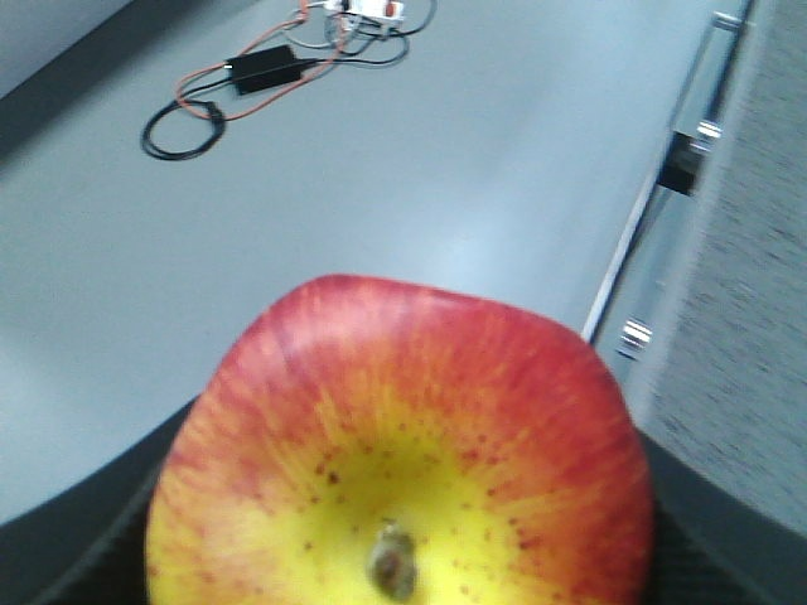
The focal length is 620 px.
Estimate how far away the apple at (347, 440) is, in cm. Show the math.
Physical size: about 6.1 cm
Edge pixels: (175, 440), (638, 440)
Size in pixels = 638 - 175 = 463 px
Distance from the camera = focal length * physical size / size in pixels = 620 * 6.1 / 463 = 8.2 cm
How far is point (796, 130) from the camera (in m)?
0.38
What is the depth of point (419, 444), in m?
0.08
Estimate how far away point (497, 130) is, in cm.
158.3
